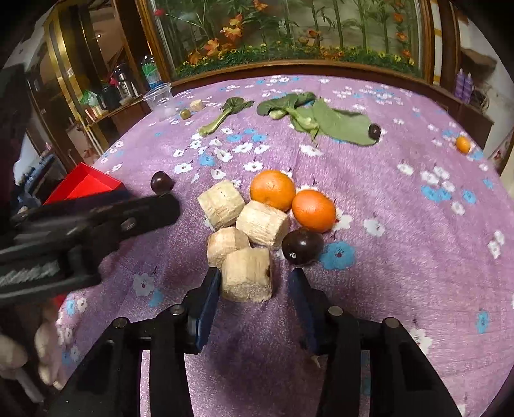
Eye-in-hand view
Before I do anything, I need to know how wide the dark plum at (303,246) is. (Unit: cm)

Roughly 2.7 cm.

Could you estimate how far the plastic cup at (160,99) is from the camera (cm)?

That's 36.7 cm.

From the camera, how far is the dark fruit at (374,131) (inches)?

The depth is 8.2 in.

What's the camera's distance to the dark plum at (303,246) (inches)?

I'd estimate 4.6 in.

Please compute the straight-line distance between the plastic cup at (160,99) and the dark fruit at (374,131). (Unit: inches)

Best guess: 17.7 in.

